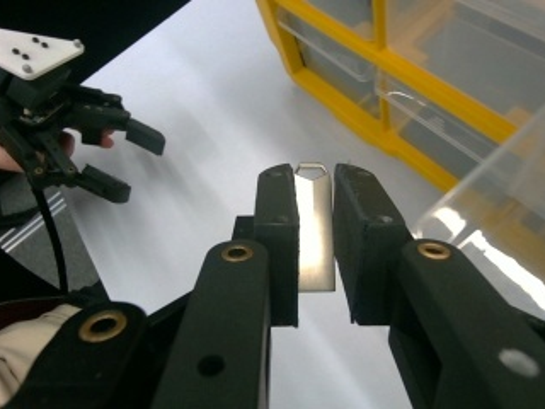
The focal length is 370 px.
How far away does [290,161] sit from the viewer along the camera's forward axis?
37.8cm

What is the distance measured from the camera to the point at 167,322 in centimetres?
6.9

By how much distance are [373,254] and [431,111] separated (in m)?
0.195

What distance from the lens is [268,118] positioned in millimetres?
409

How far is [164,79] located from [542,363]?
510 mm

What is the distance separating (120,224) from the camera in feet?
1.355

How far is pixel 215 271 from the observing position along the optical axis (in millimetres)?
68

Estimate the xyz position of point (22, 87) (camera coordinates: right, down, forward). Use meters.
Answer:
(-0.193, -0.091, 0.293)

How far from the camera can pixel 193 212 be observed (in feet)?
1.278

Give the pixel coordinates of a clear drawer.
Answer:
(540, 196)

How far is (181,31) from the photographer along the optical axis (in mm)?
519

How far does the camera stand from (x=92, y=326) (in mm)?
60

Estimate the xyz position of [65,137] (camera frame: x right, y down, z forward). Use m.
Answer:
(-0.209, -0.068, 0.381)

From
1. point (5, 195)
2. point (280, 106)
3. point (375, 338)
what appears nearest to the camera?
point (375, 338)

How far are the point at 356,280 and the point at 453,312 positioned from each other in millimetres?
28

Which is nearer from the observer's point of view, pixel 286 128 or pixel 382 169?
pixel 382 169

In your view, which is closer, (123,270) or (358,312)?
(358,312)

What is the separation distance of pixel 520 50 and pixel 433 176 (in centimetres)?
14.6
